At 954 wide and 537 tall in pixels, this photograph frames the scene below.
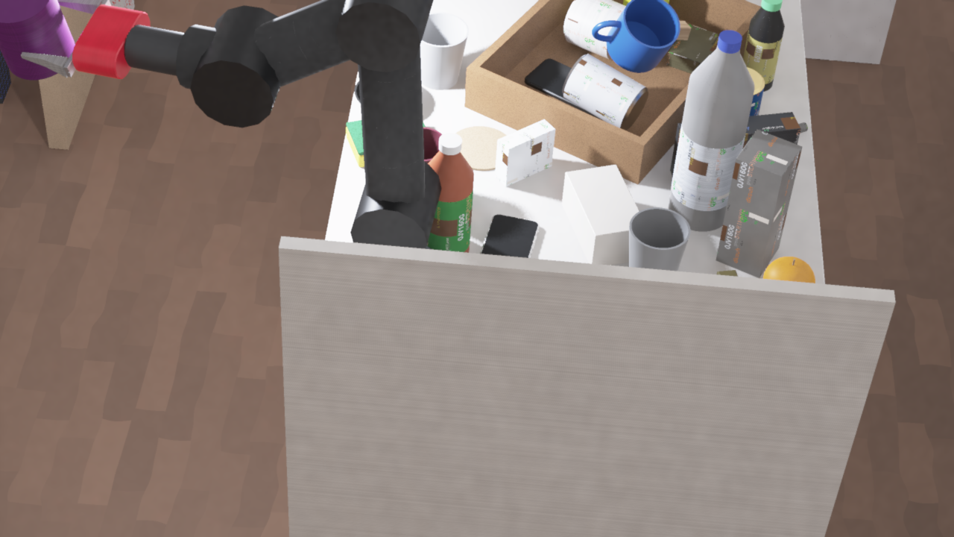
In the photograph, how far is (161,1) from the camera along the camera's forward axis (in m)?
4.338

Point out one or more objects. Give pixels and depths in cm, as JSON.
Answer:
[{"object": "bottle", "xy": [452, 197], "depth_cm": 241.2}, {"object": "can", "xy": [604, 92], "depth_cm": 266.8}]

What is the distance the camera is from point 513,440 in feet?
7.599

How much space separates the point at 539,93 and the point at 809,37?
1769 millimetres

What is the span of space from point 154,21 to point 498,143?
1916 mm

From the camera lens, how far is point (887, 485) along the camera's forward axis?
3395 millimetres

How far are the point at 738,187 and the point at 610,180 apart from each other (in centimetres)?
20.1

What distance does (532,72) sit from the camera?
2792 mm

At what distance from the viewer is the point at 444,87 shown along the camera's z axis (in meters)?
2.766

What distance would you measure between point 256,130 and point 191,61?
1879 millimetres

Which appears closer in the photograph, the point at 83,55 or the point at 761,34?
the point at 83,55

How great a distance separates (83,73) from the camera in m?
4.018

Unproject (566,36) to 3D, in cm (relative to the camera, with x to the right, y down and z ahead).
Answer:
(14.0, -36.0, 282.6)

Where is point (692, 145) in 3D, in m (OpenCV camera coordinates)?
(0.293, -0.168, 2.478)

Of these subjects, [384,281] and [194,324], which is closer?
[384,281]

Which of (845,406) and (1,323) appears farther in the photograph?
(1,323)

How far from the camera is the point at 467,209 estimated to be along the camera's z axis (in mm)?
2446

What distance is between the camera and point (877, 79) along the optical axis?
4263 mm
